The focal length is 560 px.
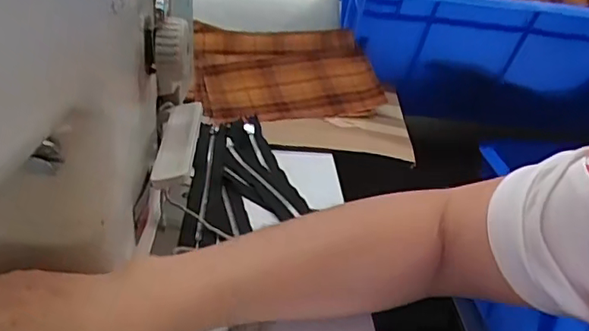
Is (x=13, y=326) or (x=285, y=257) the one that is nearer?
(x=13, y=326)

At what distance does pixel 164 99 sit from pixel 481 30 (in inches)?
16.20

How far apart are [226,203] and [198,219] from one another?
0.134 feet

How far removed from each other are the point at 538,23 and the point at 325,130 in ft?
0.940

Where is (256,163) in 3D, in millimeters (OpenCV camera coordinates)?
(-35, -2, 506)

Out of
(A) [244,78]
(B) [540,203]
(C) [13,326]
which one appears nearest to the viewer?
(C) [13,326]

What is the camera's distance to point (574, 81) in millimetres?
714

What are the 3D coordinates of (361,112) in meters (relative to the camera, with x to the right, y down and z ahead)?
(0.071, -0.056, 0.590)

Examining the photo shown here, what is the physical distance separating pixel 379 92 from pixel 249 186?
8.55 inches

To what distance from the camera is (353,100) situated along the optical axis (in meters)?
0.604

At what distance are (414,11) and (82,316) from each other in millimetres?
508

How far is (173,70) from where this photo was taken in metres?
0.360

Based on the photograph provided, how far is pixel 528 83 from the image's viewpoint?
717 mm

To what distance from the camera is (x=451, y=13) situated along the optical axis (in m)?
0.636

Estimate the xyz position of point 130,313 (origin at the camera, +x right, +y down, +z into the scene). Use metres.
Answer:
(-0.080, 0.073, 0.274)

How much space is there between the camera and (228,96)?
59.1 centimetres

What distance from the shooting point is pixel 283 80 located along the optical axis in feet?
1.991

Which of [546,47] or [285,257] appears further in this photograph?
[546,47]

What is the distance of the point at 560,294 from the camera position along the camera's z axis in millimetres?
278

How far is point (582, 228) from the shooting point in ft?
0.878

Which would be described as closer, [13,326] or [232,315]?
[13,326]

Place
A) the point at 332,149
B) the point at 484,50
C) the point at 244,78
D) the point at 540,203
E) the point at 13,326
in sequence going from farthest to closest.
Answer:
the point at 484,50
the point at 244,78
the point at 332,149
the point at 540,203
the point at 13,326

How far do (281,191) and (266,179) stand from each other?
0.071 ft
